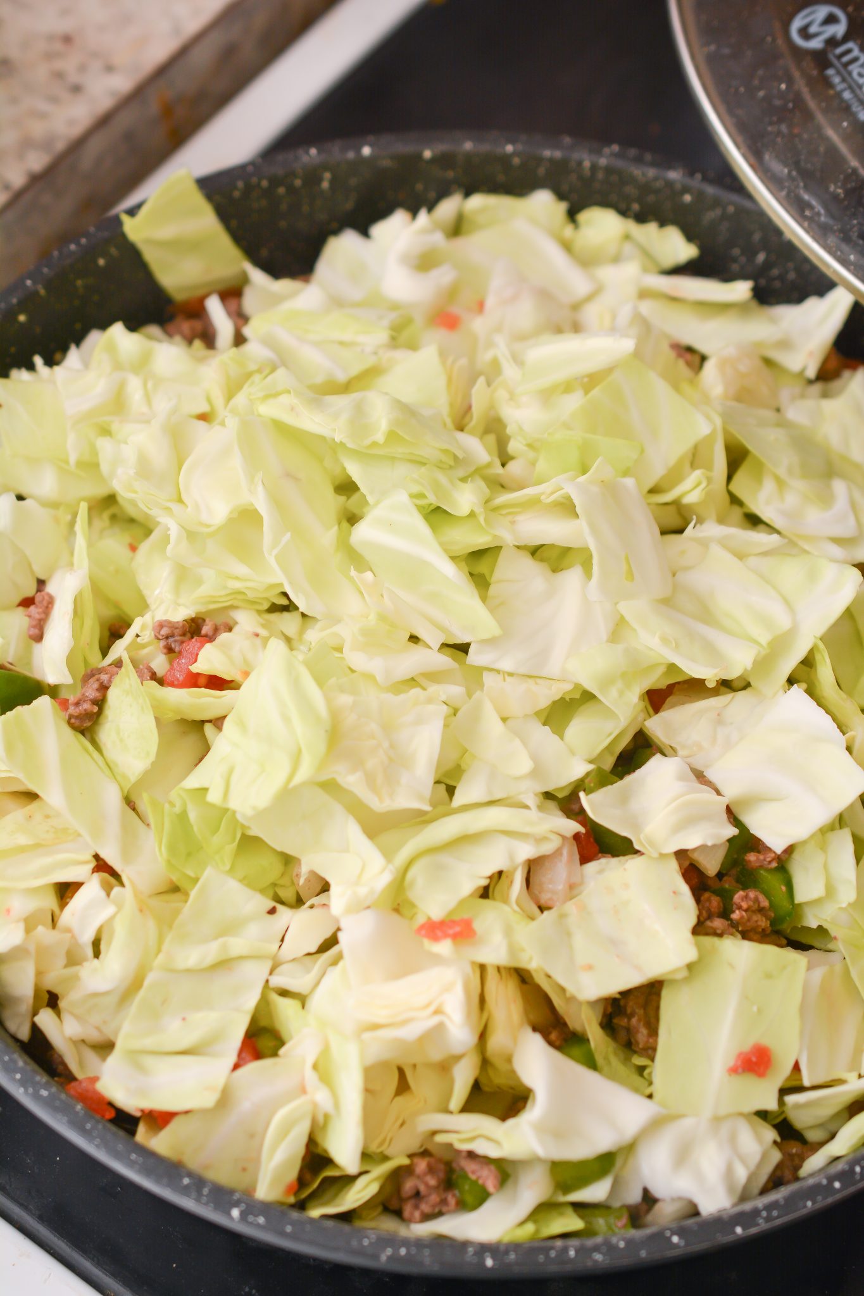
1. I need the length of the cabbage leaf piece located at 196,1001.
approx. 60 millimetres
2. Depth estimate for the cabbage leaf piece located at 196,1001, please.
approx. 417 millimetres
